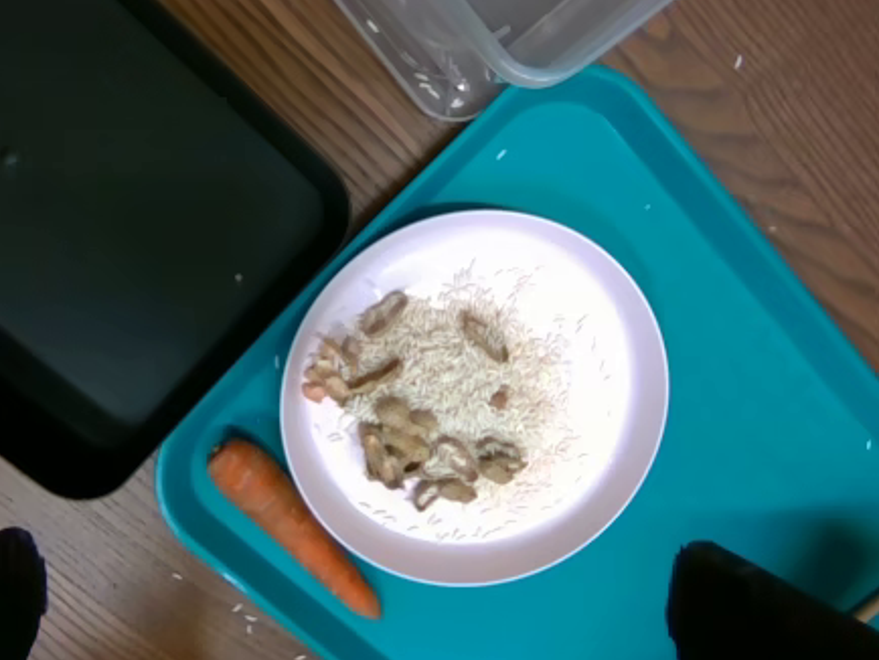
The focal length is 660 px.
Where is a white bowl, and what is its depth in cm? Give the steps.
Location: (584, 304)
Endpoints: (282, 397), (667, 397)
Size in pixels = 667 - 282 = 385 px
Physical size: about 18.7 cm
Depth = focal length * physical size / size in pixels = 660 * 18.7 / 385 = 32.1 cm
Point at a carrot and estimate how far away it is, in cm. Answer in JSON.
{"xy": [250, 480], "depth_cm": 30.7}
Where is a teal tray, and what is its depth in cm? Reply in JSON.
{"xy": [805, 476], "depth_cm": 35.6}
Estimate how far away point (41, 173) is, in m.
0.292
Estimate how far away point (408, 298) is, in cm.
31.2
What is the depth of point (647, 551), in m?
0.358
